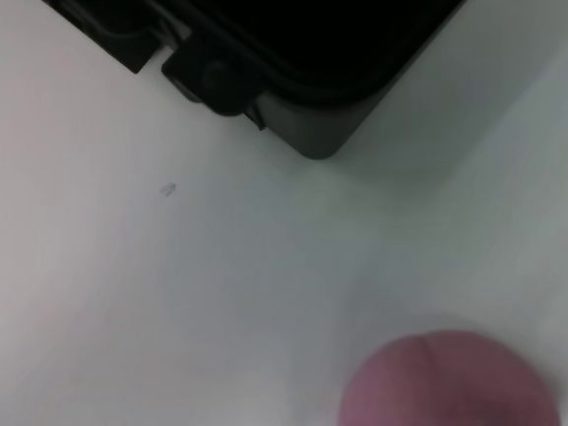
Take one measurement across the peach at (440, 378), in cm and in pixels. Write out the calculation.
True size ≈ 6.7 cm
Edge pixels: (351, 378), (542, 378)
Size in the image = 542 − 351 = 191 px
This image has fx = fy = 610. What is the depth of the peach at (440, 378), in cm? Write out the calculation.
Distance = focal length × true size ÷ size in the image = 610 × 6.7 ÷ 191 = 21.4 cm
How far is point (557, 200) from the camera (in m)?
0.220
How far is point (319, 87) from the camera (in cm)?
12.3
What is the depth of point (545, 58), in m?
0.222
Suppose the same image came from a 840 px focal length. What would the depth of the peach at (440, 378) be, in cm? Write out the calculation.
Distance = focal length × true size ÷ size in the image = 840 × 6.7 ÷ 191 = 29.5 cm
